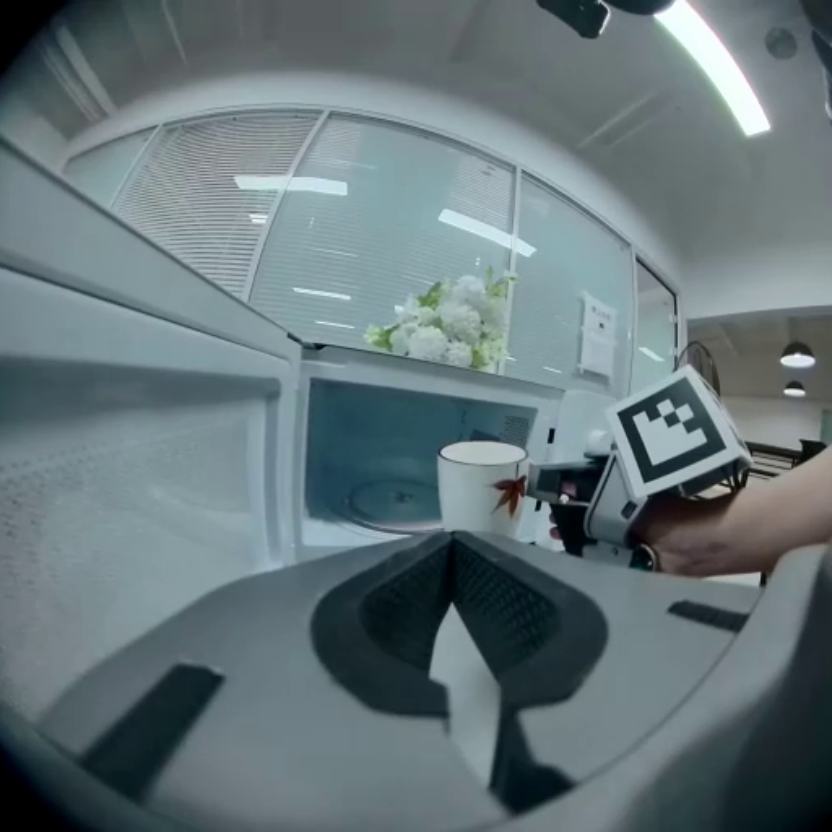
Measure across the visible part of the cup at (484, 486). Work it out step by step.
Physical span ≈ 6.5 cm
Endpoints: (439, 483), (525, 490)
Span in pixels = √((525 − 439)² + (490 − 483)²) = 86 px
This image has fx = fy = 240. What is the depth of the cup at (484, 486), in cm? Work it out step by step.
Depth = focal length × physical span ÷ span in pixels = 240 × 6.5 ÷ 86 = 18.1 cm
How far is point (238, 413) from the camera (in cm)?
12.3
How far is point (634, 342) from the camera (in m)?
1.433
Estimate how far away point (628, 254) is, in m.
1.398
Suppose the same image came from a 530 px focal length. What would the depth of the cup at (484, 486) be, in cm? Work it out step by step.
Depth = focal length × physical span ÷ span in pixels = 530 × 6.5 ÷ 86 = 40.1 cm
